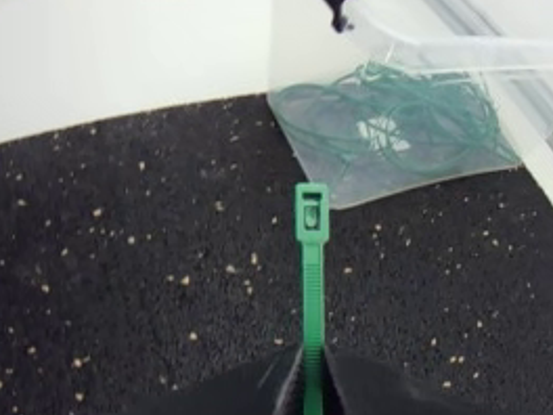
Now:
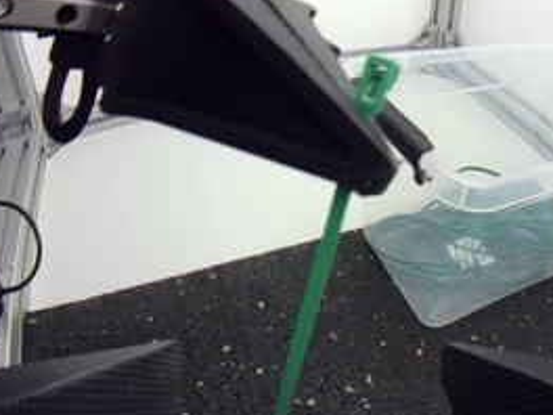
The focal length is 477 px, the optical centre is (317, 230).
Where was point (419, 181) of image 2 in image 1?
[339, 28]
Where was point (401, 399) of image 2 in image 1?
[289, 286]
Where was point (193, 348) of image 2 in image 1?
[62, 211]
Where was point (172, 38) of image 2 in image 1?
moved
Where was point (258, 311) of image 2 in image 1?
[138, 172]
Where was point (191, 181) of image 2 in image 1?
[87, 32]
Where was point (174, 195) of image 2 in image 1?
[67, 46]
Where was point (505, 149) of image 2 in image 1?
[436, 35]
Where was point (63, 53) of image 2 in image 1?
out of view
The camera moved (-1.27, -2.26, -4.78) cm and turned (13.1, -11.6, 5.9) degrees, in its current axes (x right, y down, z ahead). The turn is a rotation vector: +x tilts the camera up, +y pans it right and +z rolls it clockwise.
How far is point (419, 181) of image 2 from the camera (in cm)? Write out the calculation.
In image 1: (339, 28)
Lens distortion: too large to triangulate
Depth by eye ≈ 28.2 cm
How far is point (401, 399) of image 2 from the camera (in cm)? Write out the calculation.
In image 1: (289, 286)
Lens distortion: too large to triangulate
Depth by eye ≈ 35.1 cm
